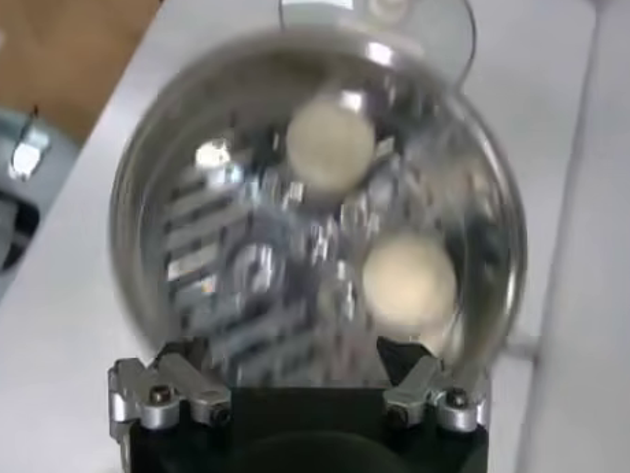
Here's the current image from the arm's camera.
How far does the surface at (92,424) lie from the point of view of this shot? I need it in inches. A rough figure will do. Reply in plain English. Measured from the camera, the surface at (92,424) is 17 in away.
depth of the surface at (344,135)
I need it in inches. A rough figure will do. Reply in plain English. In camera coordinates, the surface at (344,135) has a depth of 15 in.
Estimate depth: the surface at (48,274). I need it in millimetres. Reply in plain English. In camera coordinates, the surface at (48,274) has a depth of 469 mm.
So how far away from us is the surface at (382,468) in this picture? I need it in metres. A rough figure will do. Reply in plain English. The camera sees the surface at (382,468) at a depth of 0.13 m.
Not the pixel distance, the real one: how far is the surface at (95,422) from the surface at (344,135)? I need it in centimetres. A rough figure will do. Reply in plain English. The surface at (95,422) and the surface at (344,135) sit about 38 cm from each other.
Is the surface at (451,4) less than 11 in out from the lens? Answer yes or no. no
